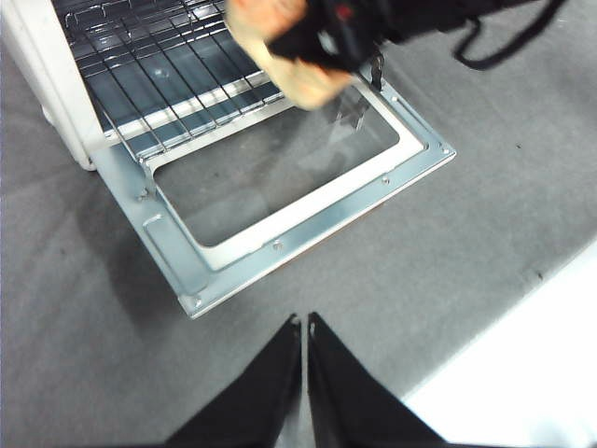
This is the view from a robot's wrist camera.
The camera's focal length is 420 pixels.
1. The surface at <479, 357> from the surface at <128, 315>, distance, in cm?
29.4 centimeters
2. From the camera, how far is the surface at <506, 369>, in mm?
366 millimeters
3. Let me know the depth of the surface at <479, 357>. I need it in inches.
14.4 inches
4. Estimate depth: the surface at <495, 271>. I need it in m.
0.410 meters
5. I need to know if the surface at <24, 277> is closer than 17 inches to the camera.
yep
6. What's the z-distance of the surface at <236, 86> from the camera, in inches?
16.0 inches
